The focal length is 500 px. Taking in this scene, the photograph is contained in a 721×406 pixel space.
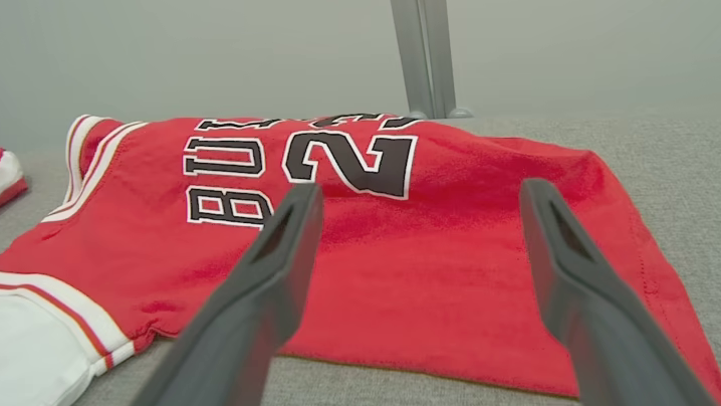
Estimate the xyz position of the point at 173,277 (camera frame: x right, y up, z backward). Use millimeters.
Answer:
(-107, -42, -299)

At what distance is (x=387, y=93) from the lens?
0.747m

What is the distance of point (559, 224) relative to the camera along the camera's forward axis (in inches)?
3.56

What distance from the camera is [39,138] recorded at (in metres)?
0.978

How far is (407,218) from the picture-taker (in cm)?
29.2

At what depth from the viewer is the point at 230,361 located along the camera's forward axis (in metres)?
0.073

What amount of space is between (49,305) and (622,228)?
1.061ft

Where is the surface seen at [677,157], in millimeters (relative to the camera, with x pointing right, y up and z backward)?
(214, 30, -317)

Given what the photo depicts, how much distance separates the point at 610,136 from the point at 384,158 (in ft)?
0.617

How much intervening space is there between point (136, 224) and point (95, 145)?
82 millimetres

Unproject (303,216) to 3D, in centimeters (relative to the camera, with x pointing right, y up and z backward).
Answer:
(-1.1, -0.3, -9.9)

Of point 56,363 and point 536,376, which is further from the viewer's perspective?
point 56,363

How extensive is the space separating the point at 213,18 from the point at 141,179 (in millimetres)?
472

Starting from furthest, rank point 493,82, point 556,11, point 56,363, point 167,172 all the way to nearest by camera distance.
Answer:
point 493,82 → point 556,11 → point 167,172 → point 56,363

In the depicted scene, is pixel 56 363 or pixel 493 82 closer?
pixel 56 363

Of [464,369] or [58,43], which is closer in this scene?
[464,369]

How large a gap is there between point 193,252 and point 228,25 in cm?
53.2

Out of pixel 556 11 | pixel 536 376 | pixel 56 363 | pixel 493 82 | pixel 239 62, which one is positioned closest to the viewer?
pixel 536 376

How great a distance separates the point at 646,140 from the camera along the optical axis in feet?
1.123

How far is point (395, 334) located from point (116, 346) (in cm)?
14.1

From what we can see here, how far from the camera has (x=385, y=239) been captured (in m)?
0.292

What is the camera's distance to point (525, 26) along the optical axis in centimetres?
63.6

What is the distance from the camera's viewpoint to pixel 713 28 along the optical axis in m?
0.574
